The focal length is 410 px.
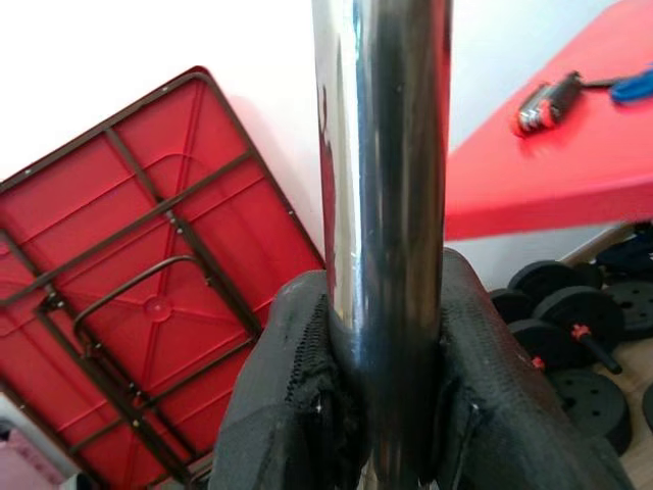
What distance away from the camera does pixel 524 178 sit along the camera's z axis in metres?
0.338

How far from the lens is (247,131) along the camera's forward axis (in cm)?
105.9

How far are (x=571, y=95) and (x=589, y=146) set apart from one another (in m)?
0.127

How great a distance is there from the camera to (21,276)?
101.0 cm

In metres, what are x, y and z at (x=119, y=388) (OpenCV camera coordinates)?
(-0.524, 0.380, 1.054)

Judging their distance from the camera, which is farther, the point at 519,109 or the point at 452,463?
the point at 519,109

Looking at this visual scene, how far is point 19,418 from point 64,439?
14.7cm

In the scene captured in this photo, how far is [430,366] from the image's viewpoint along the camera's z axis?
6.4 centimetres

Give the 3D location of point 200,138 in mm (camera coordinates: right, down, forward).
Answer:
(-302, -243, 1001)

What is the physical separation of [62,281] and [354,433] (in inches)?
45.94

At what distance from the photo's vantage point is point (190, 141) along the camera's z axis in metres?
0.998

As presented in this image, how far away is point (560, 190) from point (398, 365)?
0.281 metres

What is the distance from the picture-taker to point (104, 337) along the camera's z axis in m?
1.066

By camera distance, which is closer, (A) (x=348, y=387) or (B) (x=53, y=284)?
(A) (x=348, y=387)

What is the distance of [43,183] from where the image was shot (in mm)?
973

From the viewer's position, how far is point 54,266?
101.7cm

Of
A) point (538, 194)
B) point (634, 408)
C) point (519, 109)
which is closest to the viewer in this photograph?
point (538, 194)

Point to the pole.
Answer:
[383,204]
